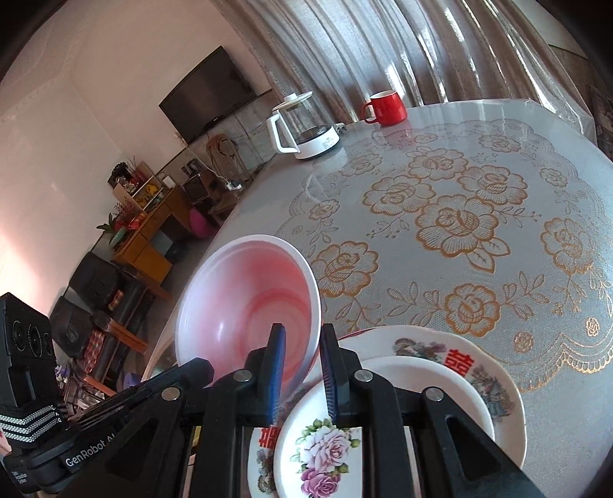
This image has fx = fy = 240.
Operator: Of the two, point 419,85 and point 323,398, which is closest to the camera?
Robot: Point 323,398
Operator: Where along the depth axis is point 221,154, counting from the camera?
Robot: Around 2.025 meters
Operator: Is point 363,105 at less than 0.6 meters from the camera? (Y/N)
Robot: N
Operator: Relative to the camera, is point 206,165 nearer than point 336,366? (Y/N)
Robot: N
Operator: How far from the camera would you say point 189,416 is?
Robot: Around 0.062 meters
Operator: Estimate, in the real 3D scene, the distance from point 221,154 to point 336,366.
Robot: Around 2.392 meters
